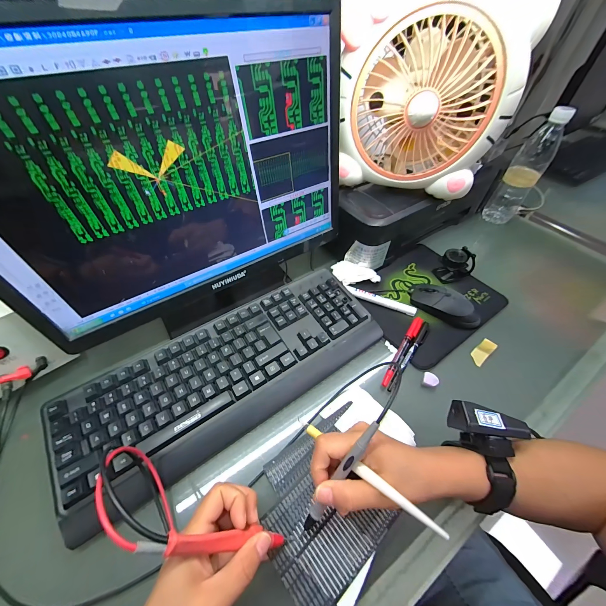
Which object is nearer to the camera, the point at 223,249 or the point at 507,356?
the point at 507,356

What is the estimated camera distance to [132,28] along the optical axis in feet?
0.700

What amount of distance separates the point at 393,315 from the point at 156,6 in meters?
0.458

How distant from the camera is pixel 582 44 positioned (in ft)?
3.348

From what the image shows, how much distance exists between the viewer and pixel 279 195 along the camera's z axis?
1.221 ft

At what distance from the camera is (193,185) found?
30.2 cm

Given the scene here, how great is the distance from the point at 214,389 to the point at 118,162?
27.4 centimetres

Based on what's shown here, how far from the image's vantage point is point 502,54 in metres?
0.318

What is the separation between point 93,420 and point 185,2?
1.417 ft

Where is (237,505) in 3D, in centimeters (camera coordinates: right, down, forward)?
(-5.9, 18.1, 22.7)

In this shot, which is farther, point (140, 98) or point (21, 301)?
point (21, 301)

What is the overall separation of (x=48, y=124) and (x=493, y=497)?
0.525 m

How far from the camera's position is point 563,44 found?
1059 mm

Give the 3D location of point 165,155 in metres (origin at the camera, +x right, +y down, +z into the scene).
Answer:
(-0.147, -0.157, 0.272)

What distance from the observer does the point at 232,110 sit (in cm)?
28.3

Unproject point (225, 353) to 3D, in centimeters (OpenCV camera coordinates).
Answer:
(-11.0, 7.1, 35.8)

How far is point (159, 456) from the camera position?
0.295m

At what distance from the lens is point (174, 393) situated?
0.323 metres

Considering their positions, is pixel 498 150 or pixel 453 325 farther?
pixel 498 150

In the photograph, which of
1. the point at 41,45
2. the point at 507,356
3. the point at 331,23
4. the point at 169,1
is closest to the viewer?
the point at 41,45

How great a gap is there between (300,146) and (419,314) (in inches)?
12.86

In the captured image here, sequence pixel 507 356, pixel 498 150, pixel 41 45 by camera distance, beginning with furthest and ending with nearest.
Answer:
1. pixel 498 150
2. pixel 507 356
3. pixel 41 45

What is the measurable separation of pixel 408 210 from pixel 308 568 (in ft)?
1.621
